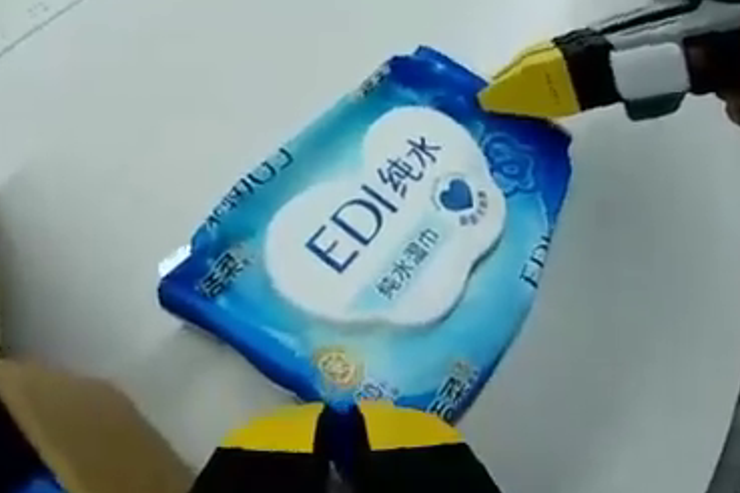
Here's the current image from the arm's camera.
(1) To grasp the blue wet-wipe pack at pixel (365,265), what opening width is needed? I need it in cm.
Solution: Just about 11.9 centimeters.
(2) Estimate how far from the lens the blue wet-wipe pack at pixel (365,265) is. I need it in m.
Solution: About 0.152 meters from the camera.
